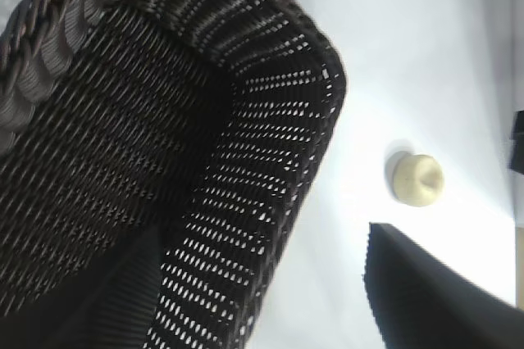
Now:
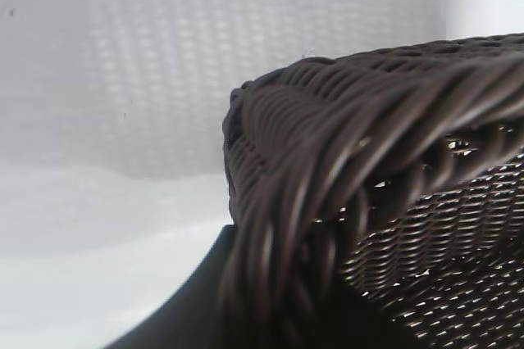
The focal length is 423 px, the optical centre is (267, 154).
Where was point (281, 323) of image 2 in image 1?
moved
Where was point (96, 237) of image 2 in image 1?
out of view
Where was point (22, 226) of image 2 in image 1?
out of view
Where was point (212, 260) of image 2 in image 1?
on the gripper
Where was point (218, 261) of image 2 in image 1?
on the gripper
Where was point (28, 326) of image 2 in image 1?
out of view
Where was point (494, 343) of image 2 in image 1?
out of view
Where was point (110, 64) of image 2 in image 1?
out of view
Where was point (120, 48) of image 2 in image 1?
out of view
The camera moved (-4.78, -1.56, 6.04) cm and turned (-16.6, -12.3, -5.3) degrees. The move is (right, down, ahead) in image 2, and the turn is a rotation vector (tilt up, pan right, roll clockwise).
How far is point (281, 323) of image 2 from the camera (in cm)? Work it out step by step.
Match in image 1: it moved, so can't triangulate
Depth ≈ 7.2 cm
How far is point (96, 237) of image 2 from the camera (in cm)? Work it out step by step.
Match in image 1: out of view, so can't triangulate
Depth ≈ 24.5 cm
